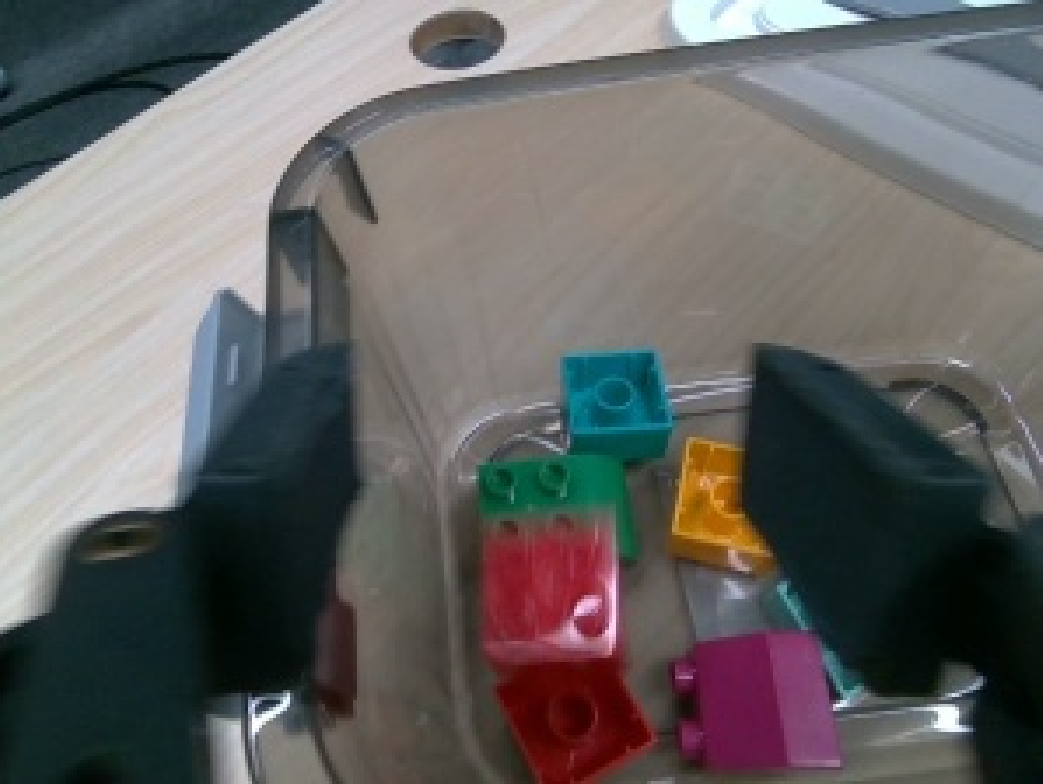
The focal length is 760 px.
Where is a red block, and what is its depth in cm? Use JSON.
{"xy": [582, 729], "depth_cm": 19.9}
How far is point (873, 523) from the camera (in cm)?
7.4
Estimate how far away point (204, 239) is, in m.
0.334
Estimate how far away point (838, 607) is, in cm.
8.1
